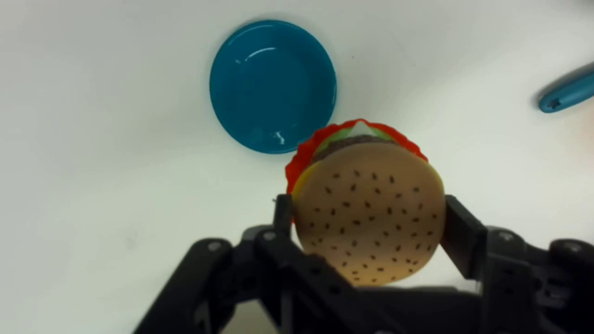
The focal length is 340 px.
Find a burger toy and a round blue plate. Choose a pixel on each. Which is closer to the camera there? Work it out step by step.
Burger toy: at (366, 222), depth ≈ 13.7 cm
Round blue plate: at (274, 88), depth ≈ 26.3 cm
Comparison: 13.7 < 26.3
Answer: burger toy
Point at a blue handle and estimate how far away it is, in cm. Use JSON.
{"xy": [568, 93], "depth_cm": 23.3}
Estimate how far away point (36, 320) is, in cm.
36.5
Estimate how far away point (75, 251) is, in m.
0.334
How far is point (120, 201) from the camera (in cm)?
31.2
